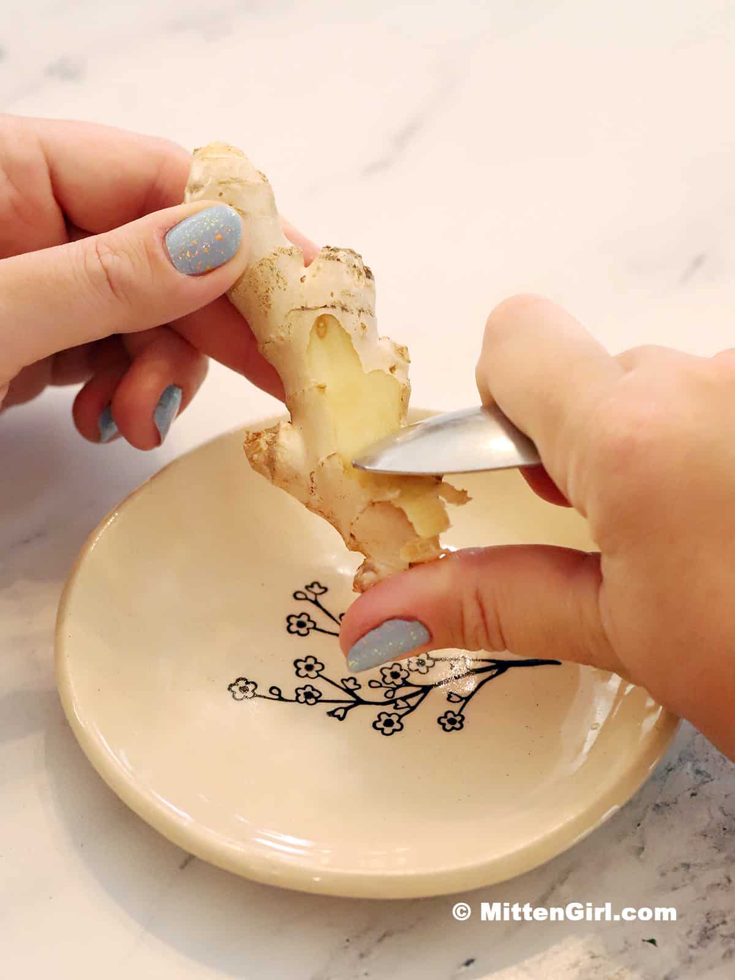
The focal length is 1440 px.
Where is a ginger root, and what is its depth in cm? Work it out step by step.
Pixel: (326, 378)
Edges: (225, 143), (405, 566)
Size in the image = √((405 − 225)² + (566 − 143)²) = 460 px
True size ≈ 11.6 cm
Depth = focal length × true size / size in the image = 1440 × 11.6 / 460 = 36.3 cm
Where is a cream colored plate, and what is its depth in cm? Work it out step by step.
Pixel: (326, 742)
Edges: (62, 600), (615, 806)
Size in the image = √((615 − 62)² + (806 − 600)²) = 590 px
True size ≈ 14.4 cm
Depth = focal length × true size / size in the image = 1440 × 14.4 / 590 = 35.1 cm
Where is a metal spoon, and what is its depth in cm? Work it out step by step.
Pixel: (451, 446)
Edges: (353, 460), (527, 438)
Size in the image = √((527 − 353)² + (460 − 438)²) = 175 px
True size ≈ 4.0 cm
Depth = focal length × true size / size in the image = 1440 × 4.0 / 175 = 32.9 cm
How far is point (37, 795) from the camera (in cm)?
34.7
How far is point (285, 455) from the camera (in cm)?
36.0
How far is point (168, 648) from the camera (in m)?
0.372
